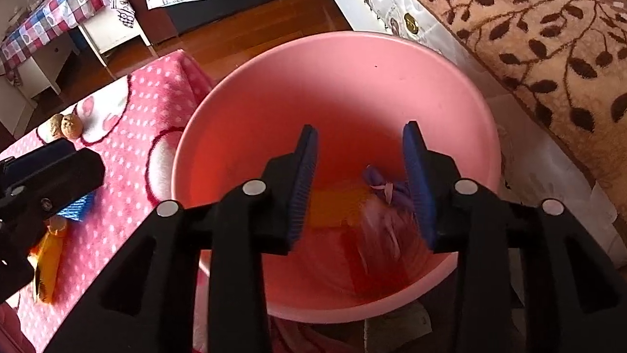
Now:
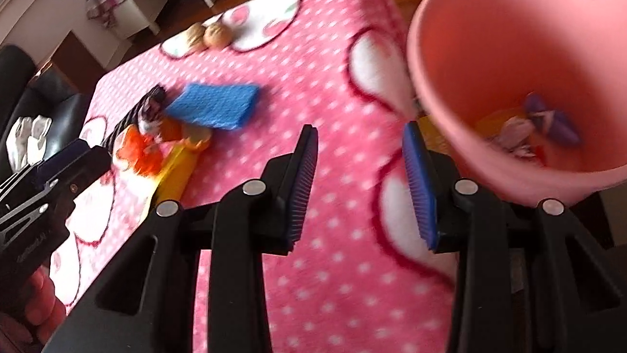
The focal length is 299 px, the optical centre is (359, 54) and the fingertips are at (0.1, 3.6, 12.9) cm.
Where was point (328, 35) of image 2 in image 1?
[140, 135]
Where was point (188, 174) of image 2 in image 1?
[58, 255]
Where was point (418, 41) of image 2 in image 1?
[182, 154]
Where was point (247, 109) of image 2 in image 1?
[86, 203]
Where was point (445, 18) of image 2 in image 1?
[227, 119]
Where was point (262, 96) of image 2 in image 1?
[97, 190]
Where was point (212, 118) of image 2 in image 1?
[64, 208]
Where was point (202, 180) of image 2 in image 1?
[67, 261]
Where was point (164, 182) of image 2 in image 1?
[41, 261]
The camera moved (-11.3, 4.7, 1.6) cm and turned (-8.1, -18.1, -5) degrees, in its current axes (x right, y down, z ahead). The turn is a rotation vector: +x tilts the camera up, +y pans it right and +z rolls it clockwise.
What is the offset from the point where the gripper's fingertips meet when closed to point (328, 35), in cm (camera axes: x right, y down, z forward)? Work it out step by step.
In image 1: (140, 135)
Lens distortion: too large to triangulate
Depth ≈ 29.1 cm
Right of the camera = (x − centre x) × depth ÷ focal length = (328 − 359) × 29.1 ÷ 299 = -3.0 cm
Down from the camera = (y − centre y) × depth ÷ focal length = (35 − 54) × 29.1 ÷ 299 = -1.8 cm
Offset = (right, down, depth) − fingertips = (-3.0, -1.8, 29.1) − (0.1, 3.6, 12.9) = (-3.1, -5.4, 16.2) cm
Would closing now pinch that exact spot? no
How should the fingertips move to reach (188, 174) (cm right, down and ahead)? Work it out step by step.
In image 1: (58, 255)
Lens distortion: too large to triangulate
Depth ≈ 22.0 cm
Right of the camera ≈ -15.3 cm
Down from the camera ≈ 10.7 cm
Offset = (right, down, depth) − fingertips = (-15.3, 10.7, 22.0) − (0.1, 3.6, 12.9) = (-15.4, 7.1, 9.1) cm
Would closing now pinch that exact spot? no
